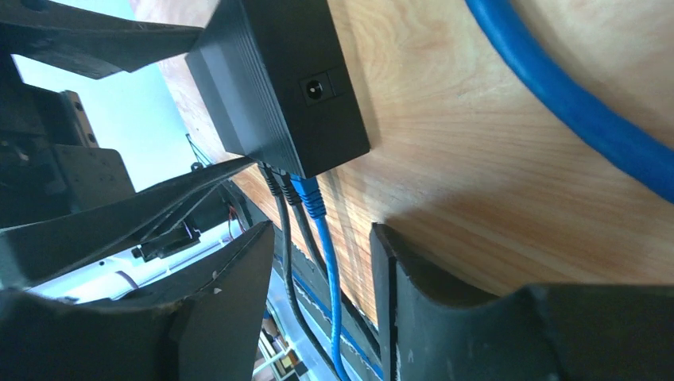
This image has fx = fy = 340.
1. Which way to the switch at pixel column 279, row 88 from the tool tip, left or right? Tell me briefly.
That's left.
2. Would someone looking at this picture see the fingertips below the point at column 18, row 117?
Yes.
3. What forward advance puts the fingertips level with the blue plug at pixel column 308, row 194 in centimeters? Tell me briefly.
About 2.2 cm along the axis.
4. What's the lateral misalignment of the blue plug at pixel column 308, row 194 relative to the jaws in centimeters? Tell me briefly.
0.6 cm to the left, roughly.
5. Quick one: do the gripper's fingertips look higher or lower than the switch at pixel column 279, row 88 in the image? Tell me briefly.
The gripper's fingertips are lower in the image.
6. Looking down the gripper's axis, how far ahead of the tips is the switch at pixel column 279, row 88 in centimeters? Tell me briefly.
Close to 1.2 cm.
